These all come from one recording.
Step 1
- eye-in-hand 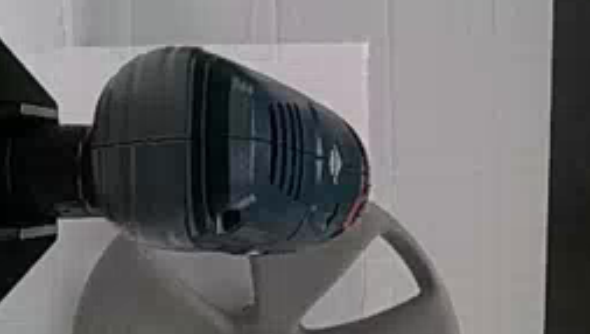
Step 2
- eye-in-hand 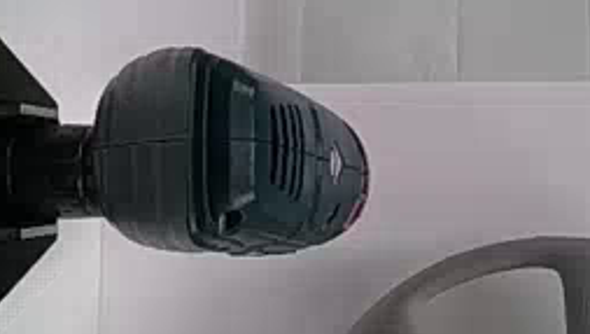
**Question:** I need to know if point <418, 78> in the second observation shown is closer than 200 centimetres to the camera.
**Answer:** Yes

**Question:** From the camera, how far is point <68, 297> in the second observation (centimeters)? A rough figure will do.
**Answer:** 32 centimetres

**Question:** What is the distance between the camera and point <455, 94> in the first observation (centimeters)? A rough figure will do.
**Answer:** 109 centimetres

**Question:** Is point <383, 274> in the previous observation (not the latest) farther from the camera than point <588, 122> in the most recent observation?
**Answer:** Yes

